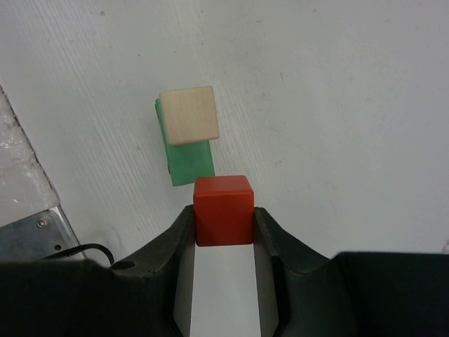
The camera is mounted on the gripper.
The red cube: nearer than 0.42 inches to the end effector's fingertips? nope
